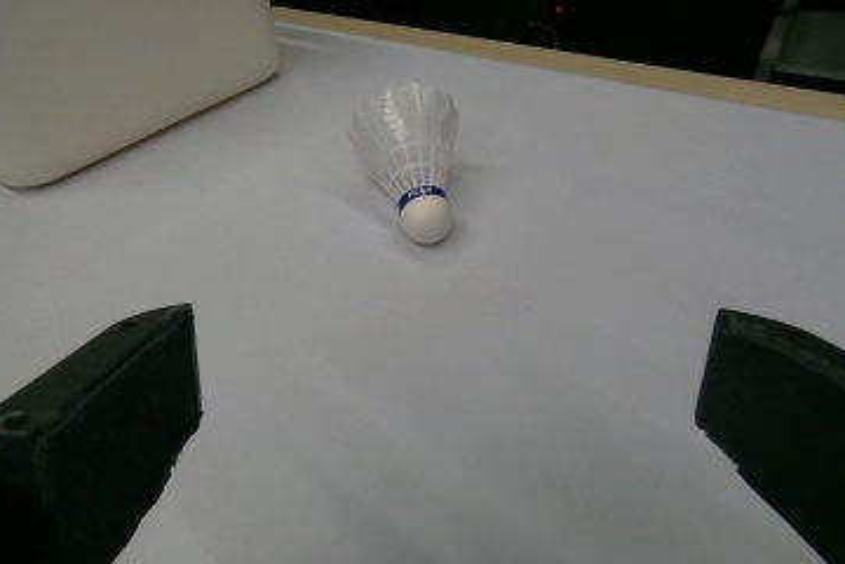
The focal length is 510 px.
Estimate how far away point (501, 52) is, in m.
0.500
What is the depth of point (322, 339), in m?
0.216
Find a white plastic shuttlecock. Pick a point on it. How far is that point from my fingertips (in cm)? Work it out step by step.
Where the fingertips would meet: pixel (436, 311), depth: about 11.2 cm
White plastic shuttlecock: pixel (404, 123), depth: about 25.9 cm
Forward = object depth - fingertip depth = 25.9 - 11.2 = 14.7 cm
Right of the fingertips: about -0.4 cm
Down from the fingertips: about -8.7 cm
Distance = sqrt(forward^2 + right^2 + down^2) = sqrt(14.7^2 + (-0.4)^2 + (-8.7)^2) = 17.1 cm
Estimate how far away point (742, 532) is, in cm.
14.3
